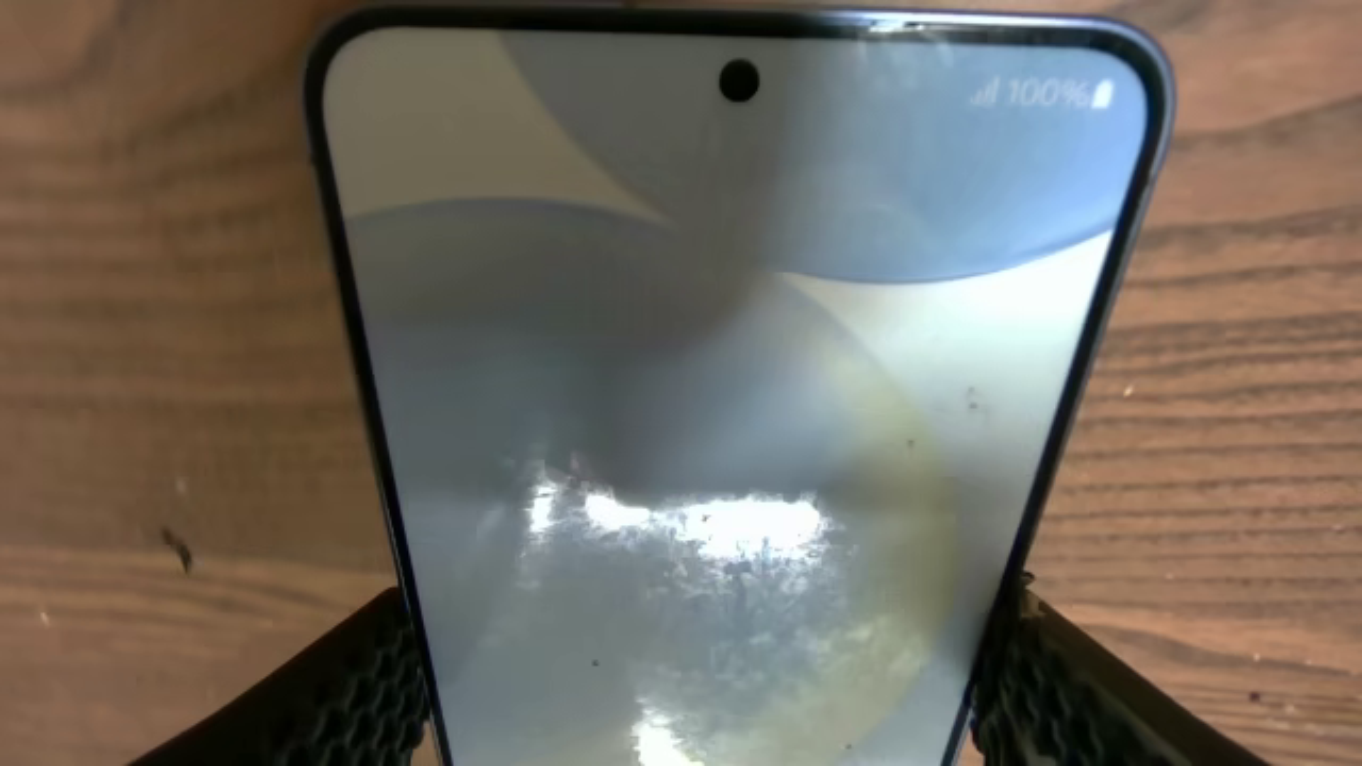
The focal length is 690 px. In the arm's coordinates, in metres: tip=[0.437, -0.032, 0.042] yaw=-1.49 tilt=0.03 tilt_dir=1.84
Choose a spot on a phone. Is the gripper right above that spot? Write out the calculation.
Phone: at (731, 237)
Going straight down, the gripper lands at: (676, 628)
Error right in the image ≈ 0.006 m
Error up in the image ≈ 0.057 m
Image right, in the arm's axes = (cos(yaw), sin(yaw)) = (cos(-1.49), sin(-1.49)) = (0.081, -0.997)
Image up, in the arm's axes = (-sin(yaw), cos(yaw)) = (0.997, 0.081)
Move = error right × image right + error up × image up = 0.006 × (0.081, -0.997) + 0.057 × (0.997, 0.081) = (0.057, -0.001) m
Target = tip + move = (0.437, -0.032) + (0.057, -0.001) = (0.494, -0.033) m
Distance to move = √(0.057² + (-0.001)²) = 0.057 m
Lined up (within 0.02 m)? 0.057 ≥ 0.02, so no
